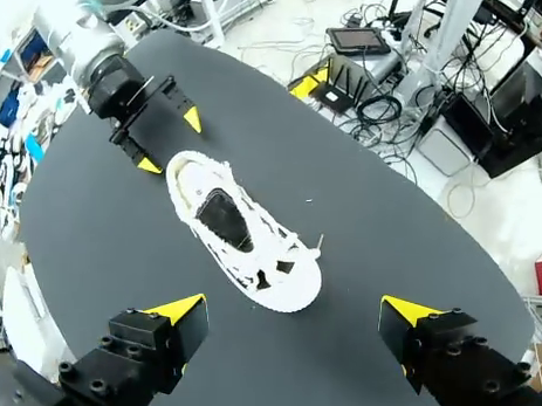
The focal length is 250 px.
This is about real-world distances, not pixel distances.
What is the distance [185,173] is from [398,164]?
3.202 feet

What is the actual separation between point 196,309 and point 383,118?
119.8cm

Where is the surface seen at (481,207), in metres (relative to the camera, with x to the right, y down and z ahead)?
(1.160, 0.012, 1.007)

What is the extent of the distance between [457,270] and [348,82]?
3.320 feet

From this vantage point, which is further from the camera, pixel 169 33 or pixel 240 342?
pixel 169 33

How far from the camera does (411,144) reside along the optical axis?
1.012m

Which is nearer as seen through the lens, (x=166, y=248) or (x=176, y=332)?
(x=176, y=332)

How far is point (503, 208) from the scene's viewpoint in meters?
0.986

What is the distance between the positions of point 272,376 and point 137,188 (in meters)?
0.365

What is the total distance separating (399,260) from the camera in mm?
307

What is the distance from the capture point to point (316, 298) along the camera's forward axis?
0.310m

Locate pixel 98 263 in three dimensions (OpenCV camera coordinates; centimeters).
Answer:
(-31.8, 10.5, 36.3)

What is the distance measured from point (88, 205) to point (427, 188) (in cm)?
122.5

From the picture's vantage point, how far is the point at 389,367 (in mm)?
270

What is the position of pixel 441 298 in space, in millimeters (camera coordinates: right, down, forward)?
(251, 142, 283)

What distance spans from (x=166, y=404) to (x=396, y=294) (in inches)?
16.56

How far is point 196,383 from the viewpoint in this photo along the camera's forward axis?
297 millimetres

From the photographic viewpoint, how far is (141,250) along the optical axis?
1.169 ft

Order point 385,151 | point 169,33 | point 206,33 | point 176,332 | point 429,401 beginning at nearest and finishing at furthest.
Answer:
point 176,332 → point 429,401 → point 169,33 → point 385,151 → point 206,33

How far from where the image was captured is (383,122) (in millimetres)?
978

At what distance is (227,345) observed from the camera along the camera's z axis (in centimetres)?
30.8

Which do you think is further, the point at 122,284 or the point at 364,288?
the point at 122,284

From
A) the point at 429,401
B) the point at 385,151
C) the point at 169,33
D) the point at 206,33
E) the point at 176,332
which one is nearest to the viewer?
the point at 176,332
